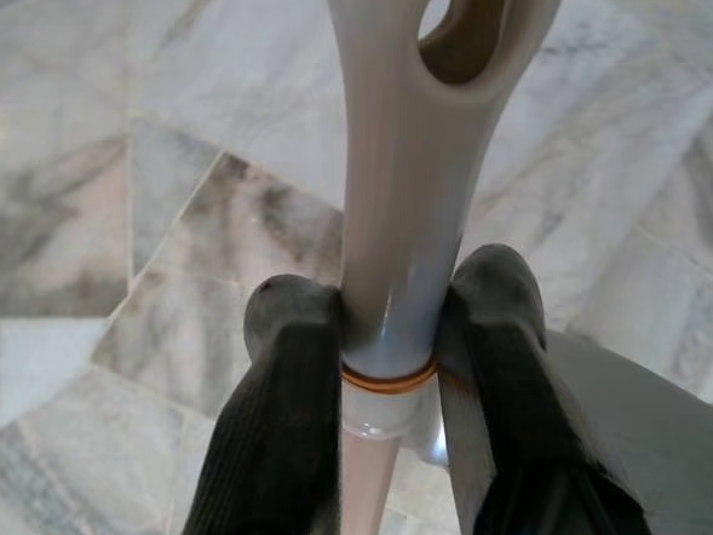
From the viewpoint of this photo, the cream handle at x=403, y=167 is 0.069 m away.
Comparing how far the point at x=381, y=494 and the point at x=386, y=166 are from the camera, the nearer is the point at x=386, y=166.
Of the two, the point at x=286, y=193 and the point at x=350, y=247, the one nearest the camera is the point at x=350, y=247.
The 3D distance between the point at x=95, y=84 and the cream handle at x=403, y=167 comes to 0.702 m.
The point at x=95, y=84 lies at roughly 0.638 m from the camera.
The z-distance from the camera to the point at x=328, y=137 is 0.642 m.
